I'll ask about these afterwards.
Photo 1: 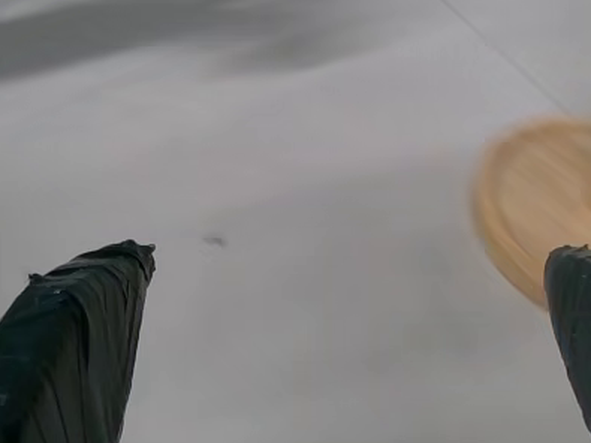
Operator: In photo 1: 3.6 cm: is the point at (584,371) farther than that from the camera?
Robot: yes
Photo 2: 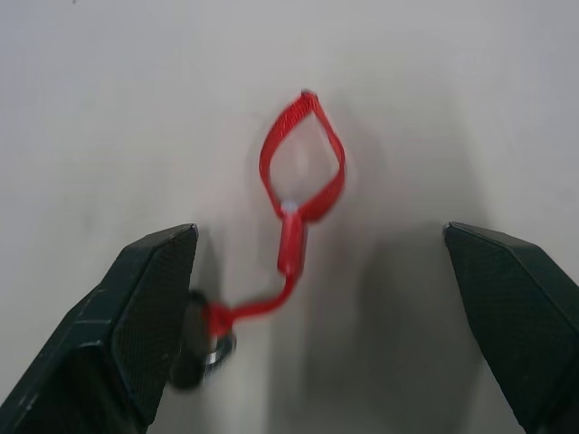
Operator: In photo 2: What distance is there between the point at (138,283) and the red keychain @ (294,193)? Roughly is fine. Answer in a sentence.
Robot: It comes to 6 cm.
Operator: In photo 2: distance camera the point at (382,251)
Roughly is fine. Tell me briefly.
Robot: Roughly 11 cm from the viewpoint.
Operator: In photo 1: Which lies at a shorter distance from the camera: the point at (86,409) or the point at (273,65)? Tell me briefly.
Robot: The point at (86,409).
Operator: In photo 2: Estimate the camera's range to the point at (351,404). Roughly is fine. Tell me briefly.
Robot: About 9 cm.
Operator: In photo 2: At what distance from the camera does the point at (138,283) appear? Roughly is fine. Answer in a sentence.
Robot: The depth is 7 cm.
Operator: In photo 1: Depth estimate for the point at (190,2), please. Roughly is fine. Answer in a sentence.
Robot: It's about 37 cm away.
